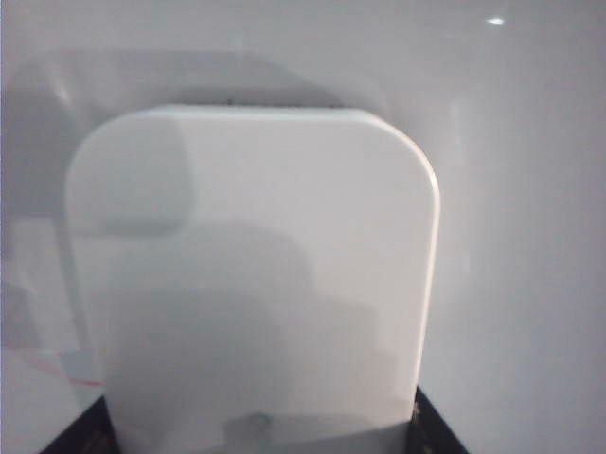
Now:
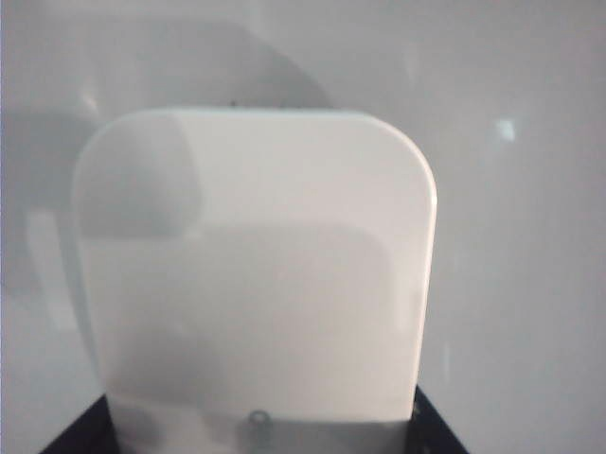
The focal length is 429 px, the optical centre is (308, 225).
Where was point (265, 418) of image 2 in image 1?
moved
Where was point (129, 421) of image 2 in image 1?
moved
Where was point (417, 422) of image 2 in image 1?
on the gripper
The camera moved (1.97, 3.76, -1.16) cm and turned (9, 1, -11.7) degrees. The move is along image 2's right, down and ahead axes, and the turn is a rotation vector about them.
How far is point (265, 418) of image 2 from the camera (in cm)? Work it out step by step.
Same point in image 1: it moved, so can't triangulate
Depth ≈ 8.6 cm
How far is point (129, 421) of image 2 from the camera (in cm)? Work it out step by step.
Same point in image 1: it moved, so can't triangulate
Depth ≈ 8.5 cm
